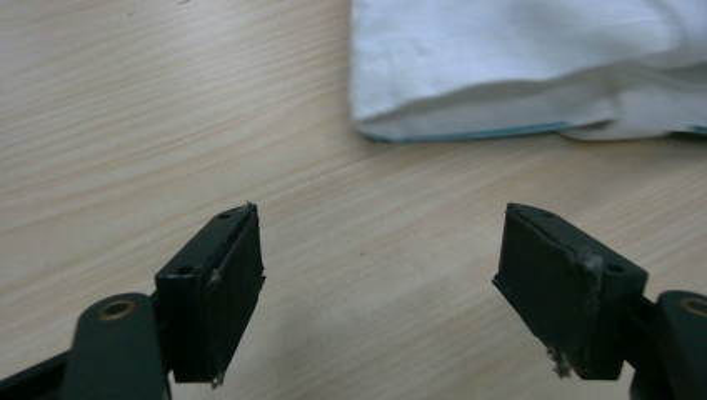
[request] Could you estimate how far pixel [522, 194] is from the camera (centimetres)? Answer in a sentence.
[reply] The depth of pixel [522, 194] is 15.2 cm.
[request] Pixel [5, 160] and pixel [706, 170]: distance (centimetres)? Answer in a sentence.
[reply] The straight-line distance between pixel [5, 160] and pixel [706, 170] is 31.0 cm.
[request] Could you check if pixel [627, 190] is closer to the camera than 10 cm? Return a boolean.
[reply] false
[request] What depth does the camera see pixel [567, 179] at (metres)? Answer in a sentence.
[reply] The distance between the lens and pixel [567, 179] is 0.156 m.
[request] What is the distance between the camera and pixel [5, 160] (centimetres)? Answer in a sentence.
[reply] Measured from the camera, pixel [5, 160] is 16.1 cm away.
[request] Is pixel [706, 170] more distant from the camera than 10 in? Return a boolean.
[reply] false
